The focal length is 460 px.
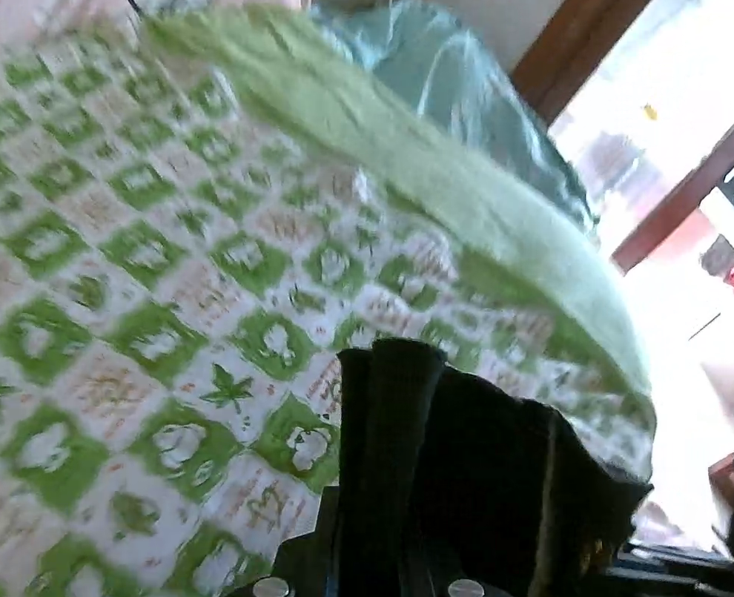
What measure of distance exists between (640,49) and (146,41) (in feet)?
6.053

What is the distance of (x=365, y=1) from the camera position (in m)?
1.130

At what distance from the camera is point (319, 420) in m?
0.232

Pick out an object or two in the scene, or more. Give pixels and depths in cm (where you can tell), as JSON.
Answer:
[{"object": "black pants", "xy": [488, 479]}, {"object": "green-and-white patterned bedspread", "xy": [43, 331], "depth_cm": 18.9}, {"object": "plain green blanket", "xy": [414, 130], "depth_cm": 53.3}]

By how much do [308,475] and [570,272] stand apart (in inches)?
15.14

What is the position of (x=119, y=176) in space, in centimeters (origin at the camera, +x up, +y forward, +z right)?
(9.0, 27.5, -16.7)

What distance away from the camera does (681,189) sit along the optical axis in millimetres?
1522

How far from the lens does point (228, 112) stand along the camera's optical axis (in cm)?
37.2

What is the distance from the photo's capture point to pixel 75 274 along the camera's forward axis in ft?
0.711

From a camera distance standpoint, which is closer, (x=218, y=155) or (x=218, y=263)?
(x=218, y=263)

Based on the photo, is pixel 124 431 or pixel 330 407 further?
pixel 330 407

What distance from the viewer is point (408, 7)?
1136 millimetres

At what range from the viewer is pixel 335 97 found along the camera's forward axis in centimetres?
48.8

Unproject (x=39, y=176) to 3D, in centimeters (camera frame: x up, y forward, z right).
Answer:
(9.5, 24.5, -21.8)

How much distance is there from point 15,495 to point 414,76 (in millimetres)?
1268

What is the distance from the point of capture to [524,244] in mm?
465

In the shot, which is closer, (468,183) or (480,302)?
(480,302)

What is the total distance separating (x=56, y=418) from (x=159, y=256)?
0.113 m
